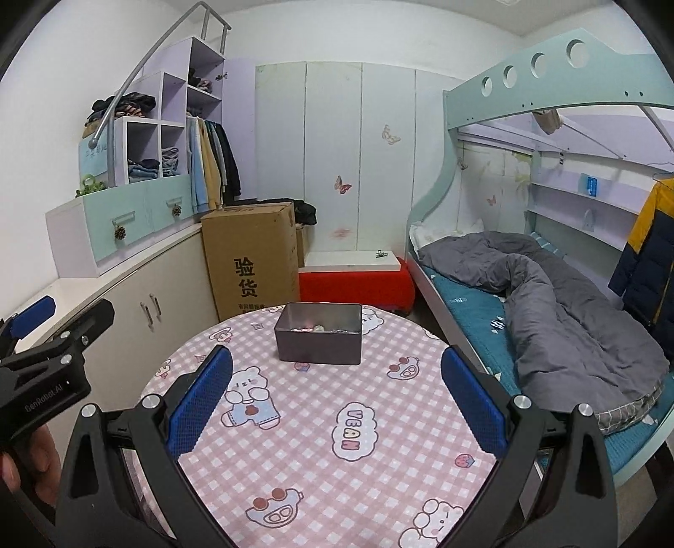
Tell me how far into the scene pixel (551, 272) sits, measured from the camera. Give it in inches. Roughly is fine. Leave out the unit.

42

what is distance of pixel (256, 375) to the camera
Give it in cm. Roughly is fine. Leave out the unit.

40

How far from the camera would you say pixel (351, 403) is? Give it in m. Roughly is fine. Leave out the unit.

0.35

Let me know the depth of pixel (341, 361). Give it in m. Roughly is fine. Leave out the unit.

0.42

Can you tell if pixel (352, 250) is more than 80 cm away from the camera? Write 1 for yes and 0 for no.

1

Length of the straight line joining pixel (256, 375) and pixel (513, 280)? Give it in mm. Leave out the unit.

1179

